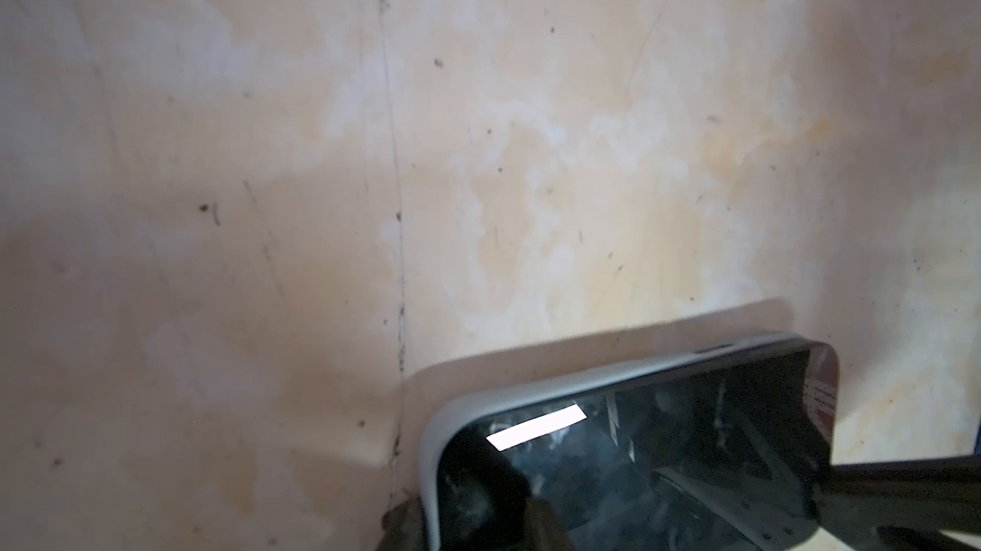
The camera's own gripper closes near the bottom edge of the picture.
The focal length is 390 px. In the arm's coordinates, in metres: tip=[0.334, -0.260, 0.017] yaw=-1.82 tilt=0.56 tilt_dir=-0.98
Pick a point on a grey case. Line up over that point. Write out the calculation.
Grey case: at (433, 440)
Spot straight below the gripper: (473, 527)
Gap right in the picture ≈ -0.008 m
Gap up in the picture ≈ 0.021 m
Picture right, in the arm's axes = (cos(yaw), sin(yaw)) = (cos(-1.82), sin(-1.82)) = (-0.247, -0.969)
Picture up, in the arm's axes = (-sin(yaw), cos(yaw)) = (0.969, -0.247)
Move = gap right × picture right + gap up × picture up = -0.008 × (-0.247, -0.969) + 0.021 × (0.969, -0.247) = (0.022, 0.003) m
Target = tip + move = (0.334, -0.260) + (0.022, 0.003) = (0.356, -0.257) m
Distance to move = √(0.022² + 0.003²) = 0.022 m
Lined up to begin with (within 0.02 m)? 0.022 ≥ 0.02, so no
